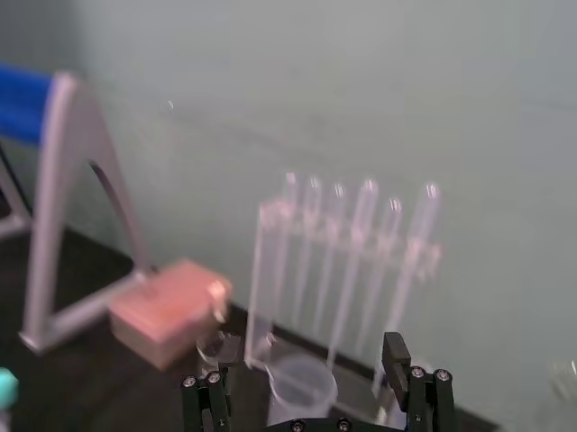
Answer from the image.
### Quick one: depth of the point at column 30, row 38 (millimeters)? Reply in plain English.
The picture puts the point at column 30, row 38 at a depth of 919 mm.

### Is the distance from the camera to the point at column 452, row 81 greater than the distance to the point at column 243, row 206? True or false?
false

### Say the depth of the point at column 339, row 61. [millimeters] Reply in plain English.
Along the camera's viewing axis, the point at column 339, row 61 is 569 mm out.

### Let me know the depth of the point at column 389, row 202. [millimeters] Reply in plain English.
The range from the camera to the point at column 389, row 202 is 589 mm.

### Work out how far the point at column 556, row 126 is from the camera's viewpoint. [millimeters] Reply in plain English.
In camera coordinates, the point at column 556, row 126 has a depth of 464 mm.

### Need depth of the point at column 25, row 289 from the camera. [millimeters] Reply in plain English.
Relative to the camera, the point at column 25, row 289 sits at a depth of 460 mm.

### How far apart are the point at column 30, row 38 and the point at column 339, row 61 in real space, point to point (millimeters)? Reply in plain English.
A string stretched from the point at column 30, row 38 to the point at column 339, row 61 would measure 864 mm.

